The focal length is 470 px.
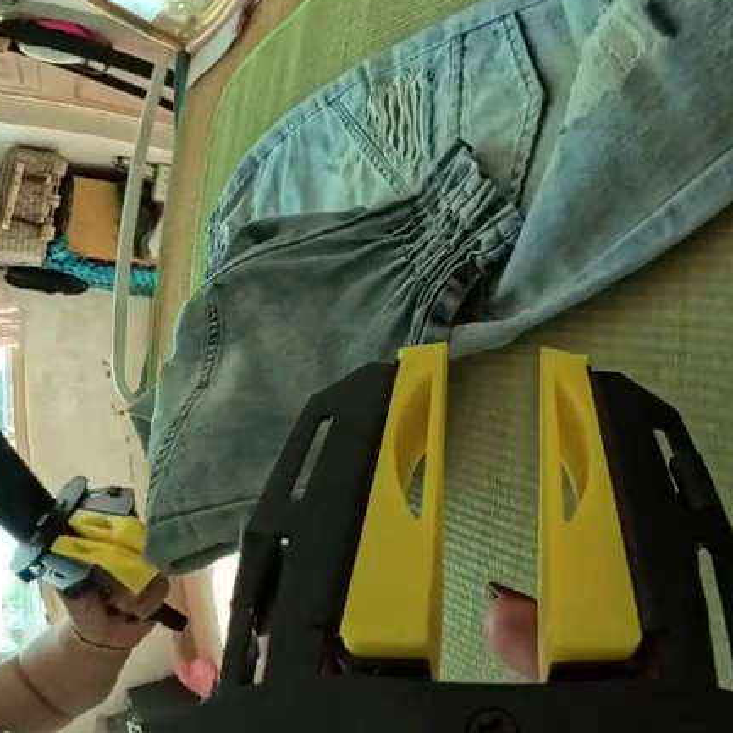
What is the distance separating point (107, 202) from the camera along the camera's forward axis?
1610 millimetres

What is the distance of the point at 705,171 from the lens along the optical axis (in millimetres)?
127

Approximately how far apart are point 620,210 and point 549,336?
0.065m

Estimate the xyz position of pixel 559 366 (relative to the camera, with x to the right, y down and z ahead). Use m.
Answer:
(0.043, 0.000, 0.100)

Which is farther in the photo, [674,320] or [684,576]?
[674,320]

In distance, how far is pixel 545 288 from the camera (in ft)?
0.589

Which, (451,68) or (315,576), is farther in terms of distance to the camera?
(451,68)

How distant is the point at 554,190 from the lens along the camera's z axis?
0.164 metres

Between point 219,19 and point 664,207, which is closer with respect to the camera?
point 664,207

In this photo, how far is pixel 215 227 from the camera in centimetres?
49.4

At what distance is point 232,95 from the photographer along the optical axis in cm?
52.8

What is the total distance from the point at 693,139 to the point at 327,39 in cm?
33.7

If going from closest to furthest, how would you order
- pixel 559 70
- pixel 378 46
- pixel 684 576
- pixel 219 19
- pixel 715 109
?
pixel 684 576 < pixel 715 109 < pixel 559 70 < pixel 378 46 < pixel 219 19

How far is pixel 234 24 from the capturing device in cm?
53.2

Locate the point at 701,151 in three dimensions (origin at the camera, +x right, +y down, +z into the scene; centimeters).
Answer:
(11.3, -7.8, 12.6)

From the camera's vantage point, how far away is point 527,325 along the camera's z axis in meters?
0.186

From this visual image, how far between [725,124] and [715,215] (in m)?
0.035

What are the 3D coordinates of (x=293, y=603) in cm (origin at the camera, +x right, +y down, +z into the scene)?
(-1.2, 3.5, 6.7)

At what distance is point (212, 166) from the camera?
1.849 feet

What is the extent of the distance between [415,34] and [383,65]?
0.103 feet

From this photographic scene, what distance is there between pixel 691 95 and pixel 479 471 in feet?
0.624

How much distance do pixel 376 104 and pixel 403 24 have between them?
61mm

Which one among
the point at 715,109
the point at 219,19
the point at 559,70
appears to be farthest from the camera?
the point at 219,19
